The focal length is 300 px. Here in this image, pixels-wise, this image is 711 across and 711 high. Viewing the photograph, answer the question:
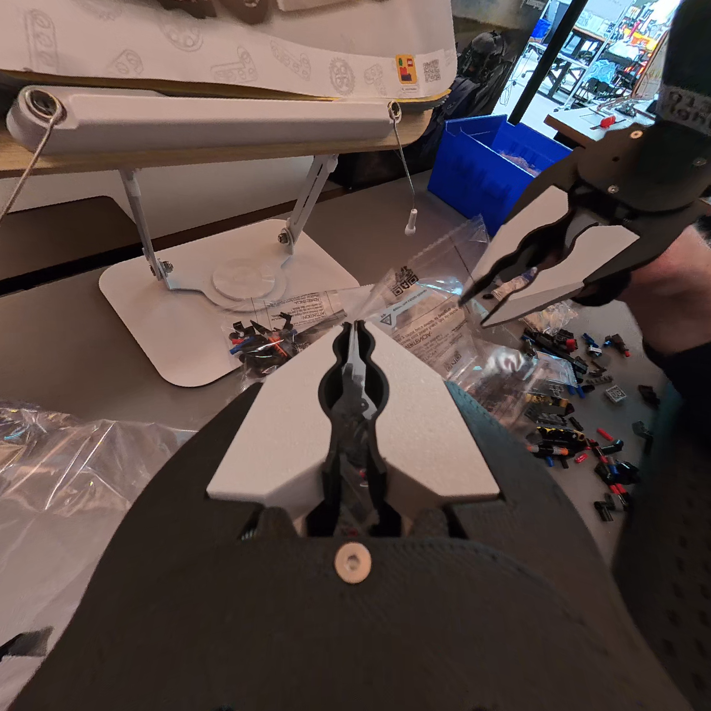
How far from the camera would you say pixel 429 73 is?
0.222 metres

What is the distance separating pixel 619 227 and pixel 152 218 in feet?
1.449

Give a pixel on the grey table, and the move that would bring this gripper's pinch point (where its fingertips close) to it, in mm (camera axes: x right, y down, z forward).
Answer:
(77, 346), offset (-230, 8, 94)

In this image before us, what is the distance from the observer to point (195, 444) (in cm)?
7.5

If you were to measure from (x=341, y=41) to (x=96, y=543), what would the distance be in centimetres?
34.3

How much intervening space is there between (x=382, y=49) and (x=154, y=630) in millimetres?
298

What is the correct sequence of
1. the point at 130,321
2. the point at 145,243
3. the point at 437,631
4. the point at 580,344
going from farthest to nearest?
the point at 580,344 → the point at 130,321 → the point at 145,243 → the point at 437,631

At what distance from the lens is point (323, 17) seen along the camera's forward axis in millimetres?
176

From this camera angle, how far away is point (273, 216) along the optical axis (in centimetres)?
40.1

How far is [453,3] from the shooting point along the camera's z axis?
0.370 metres

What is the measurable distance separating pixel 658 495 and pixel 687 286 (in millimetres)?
183

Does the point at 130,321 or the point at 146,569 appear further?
the point at 130,321

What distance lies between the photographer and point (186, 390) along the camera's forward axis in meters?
0.247

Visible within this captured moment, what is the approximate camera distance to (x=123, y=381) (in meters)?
0.239

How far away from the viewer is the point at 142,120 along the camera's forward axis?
0.432ft

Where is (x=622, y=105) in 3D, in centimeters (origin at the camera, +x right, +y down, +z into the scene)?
(155.0, -145.3, 173.3)

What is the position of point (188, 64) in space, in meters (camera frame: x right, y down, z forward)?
(-0.077, -0.134, 0.137)

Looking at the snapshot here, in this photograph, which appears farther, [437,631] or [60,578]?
[60,578]
